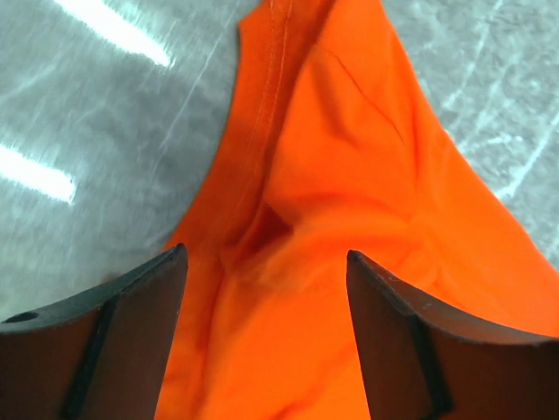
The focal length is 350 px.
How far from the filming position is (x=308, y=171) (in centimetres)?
22.3

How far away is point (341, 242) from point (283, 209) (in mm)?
49

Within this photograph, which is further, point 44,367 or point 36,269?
point 36,269

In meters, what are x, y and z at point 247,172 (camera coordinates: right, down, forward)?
(-0.020, -0.023, 0.217)

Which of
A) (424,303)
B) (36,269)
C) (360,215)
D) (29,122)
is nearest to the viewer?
(424,303)

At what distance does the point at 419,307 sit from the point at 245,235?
0.149 metres

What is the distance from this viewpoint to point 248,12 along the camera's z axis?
19.0 centimetres

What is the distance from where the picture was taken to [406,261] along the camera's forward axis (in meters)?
0.275

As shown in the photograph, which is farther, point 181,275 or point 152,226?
point 152,226

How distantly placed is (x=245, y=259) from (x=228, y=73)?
0.111m

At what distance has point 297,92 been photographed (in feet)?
0.668

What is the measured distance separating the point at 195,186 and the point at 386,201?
0.444 ft

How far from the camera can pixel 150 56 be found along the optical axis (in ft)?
0.588

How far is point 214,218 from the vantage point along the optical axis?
0.715 ft

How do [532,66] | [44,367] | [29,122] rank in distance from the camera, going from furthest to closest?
[532,66] → [29,122] → [44,367]

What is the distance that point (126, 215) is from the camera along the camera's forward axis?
20.0 centimetres

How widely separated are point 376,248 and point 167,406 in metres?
0.187

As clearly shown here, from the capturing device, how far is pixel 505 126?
0.961 ft

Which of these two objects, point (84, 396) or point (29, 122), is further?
point (29, 122)

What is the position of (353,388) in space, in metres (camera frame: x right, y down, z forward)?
(0.069, 0.166, 0.324)

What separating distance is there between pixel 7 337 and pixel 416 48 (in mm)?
261

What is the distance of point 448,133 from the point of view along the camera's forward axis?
27.1cm

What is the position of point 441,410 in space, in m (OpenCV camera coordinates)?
(0.031, 0.038, 0.065)
